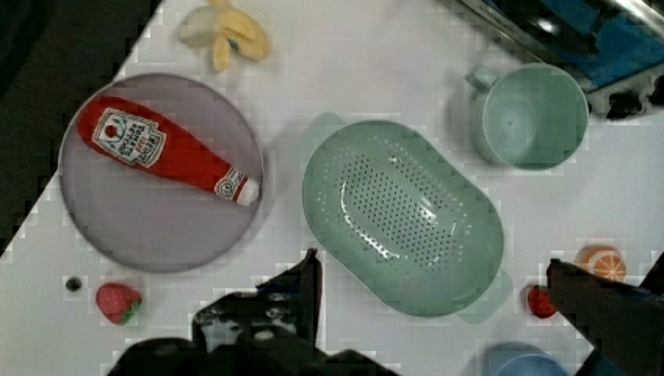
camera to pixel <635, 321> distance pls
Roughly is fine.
Around 0.12 metres.

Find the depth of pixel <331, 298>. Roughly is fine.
Around 0.61 metres.

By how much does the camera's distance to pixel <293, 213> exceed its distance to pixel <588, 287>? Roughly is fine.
Around 0.44 metres.

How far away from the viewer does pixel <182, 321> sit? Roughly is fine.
Around 0.59 metres.

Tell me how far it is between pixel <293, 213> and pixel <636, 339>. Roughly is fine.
Around 0.48 metres.

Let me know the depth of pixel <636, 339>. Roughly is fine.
Around 0.12 metres.

